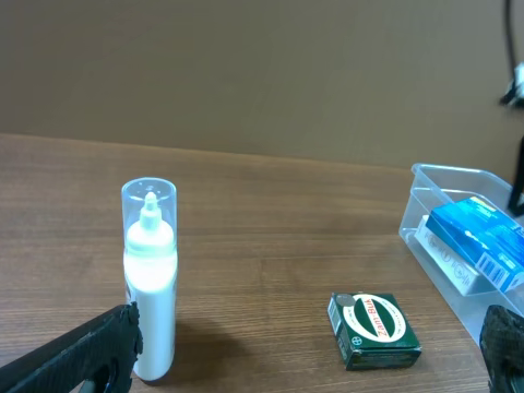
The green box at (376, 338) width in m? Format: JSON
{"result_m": 0.065}
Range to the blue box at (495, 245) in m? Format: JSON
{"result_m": 0.347}
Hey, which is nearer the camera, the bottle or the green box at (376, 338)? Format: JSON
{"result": "bottle"}
